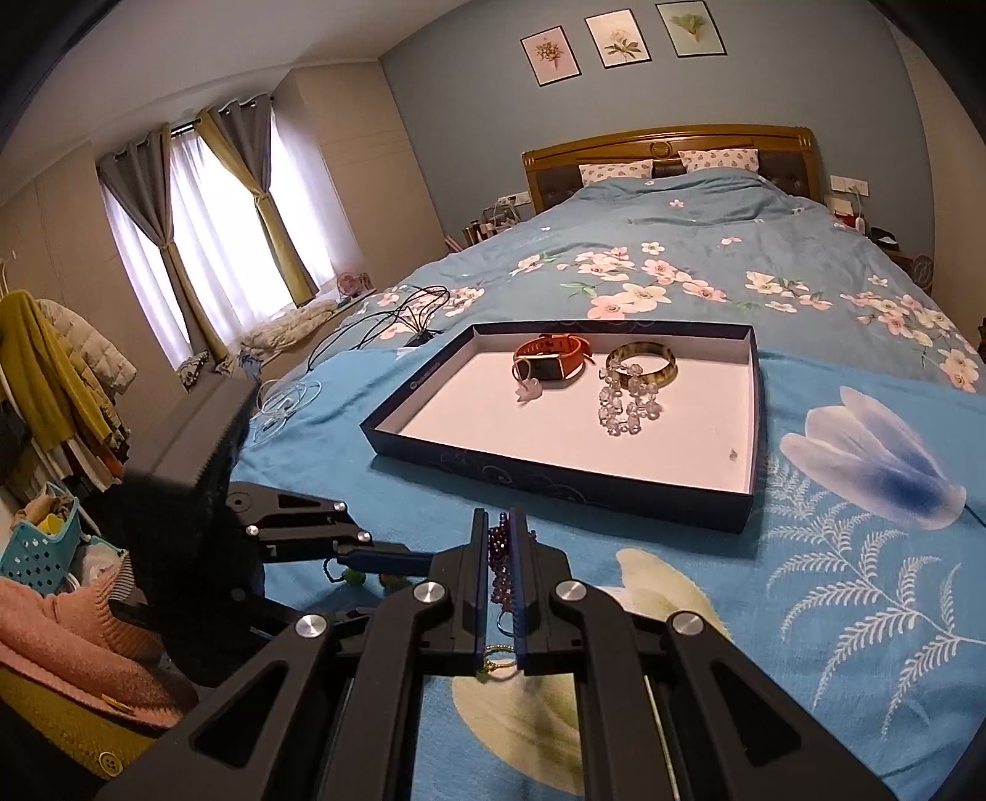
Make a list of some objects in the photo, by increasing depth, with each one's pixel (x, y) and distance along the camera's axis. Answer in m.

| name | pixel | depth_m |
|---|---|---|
| gold ring | [660, 378] | 0.281 |
| red smartwatch | [548, 357] | 0.319 |
| shallow dark blue box | [460, 413] | 0.340 |
| patterned pillow | [746, 159] | 1.189 |
| patterned pillow | [643, 168] | 1.570 |

